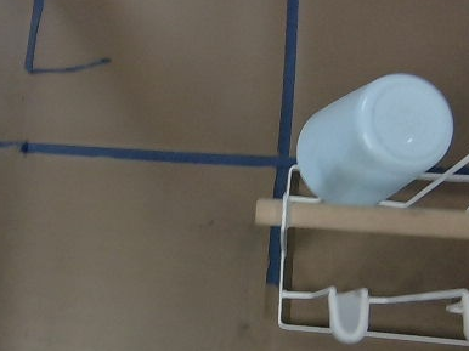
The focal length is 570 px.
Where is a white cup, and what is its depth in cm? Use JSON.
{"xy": [369, 142], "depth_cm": 30.4}
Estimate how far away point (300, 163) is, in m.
0.377
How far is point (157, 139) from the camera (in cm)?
49.4
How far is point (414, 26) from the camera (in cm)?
47.3
